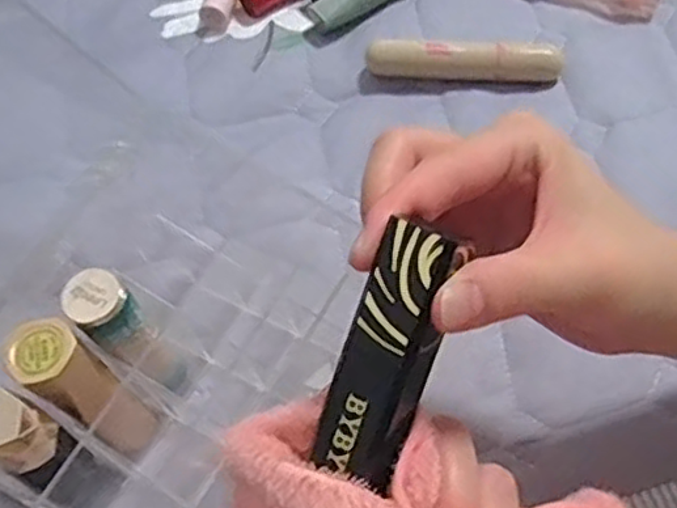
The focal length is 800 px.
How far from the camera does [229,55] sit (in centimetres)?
45.4

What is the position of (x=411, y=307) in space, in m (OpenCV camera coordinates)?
(0.019, 0.014, 0.200)

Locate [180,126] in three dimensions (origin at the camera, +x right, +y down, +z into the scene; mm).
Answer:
(-83, -67, 430)

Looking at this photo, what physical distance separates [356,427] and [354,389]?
0.40 inches

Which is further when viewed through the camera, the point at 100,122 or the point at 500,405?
the point at 100,122

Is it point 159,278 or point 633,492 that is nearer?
point 633,492

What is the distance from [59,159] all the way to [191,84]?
3.17 inches

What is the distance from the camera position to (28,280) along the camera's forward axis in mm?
387

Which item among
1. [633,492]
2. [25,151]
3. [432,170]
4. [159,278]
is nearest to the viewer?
[432,170]

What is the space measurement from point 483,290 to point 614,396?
0.168 metres

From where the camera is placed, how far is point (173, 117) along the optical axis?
43.3 cm

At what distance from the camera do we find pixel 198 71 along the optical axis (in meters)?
0.450

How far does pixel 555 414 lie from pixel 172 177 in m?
0.221

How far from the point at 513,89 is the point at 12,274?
27.1 centimetres

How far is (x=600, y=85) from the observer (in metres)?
0.422

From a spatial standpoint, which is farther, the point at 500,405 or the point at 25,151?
the point at 25,151

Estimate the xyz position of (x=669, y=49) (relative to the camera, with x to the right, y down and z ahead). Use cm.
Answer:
(18.2, -11.2, 43.1)

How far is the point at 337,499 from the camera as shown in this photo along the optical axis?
203 millimetres

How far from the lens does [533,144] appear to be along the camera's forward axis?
0.774 ft

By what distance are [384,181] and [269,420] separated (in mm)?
79

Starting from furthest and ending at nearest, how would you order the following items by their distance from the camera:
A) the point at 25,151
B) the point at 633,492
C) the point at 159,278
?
1. the point at 25,151
2. the point at 159,278
3. the point at 633,492

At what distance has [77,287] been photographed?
297mm

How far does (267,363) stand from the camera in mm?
363
